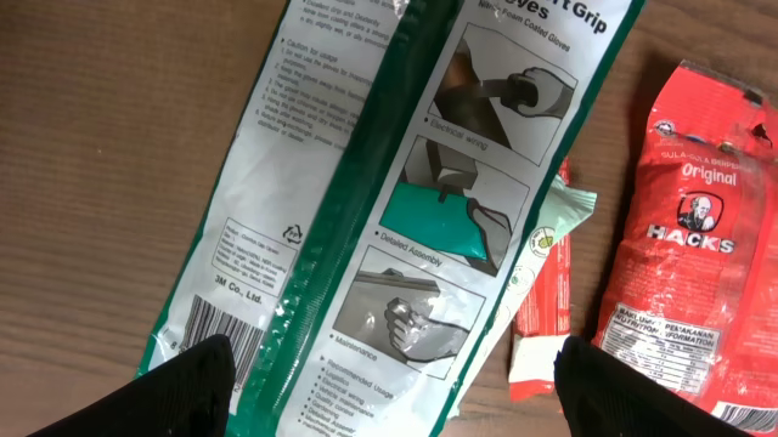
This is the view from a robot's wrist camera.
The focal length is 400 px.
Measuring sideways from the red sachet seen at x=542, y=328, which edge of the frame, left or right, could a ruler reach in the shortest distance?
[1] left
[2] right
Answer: [2]
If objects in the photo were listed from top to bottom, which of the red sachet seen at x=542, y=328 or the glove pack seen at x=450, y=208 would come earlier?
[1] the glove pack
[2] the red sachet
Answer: [1]
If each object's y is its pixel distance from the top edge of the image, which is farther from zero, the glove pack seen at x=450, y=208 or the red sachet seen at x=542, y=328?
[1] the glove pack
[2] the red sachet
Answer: [2]
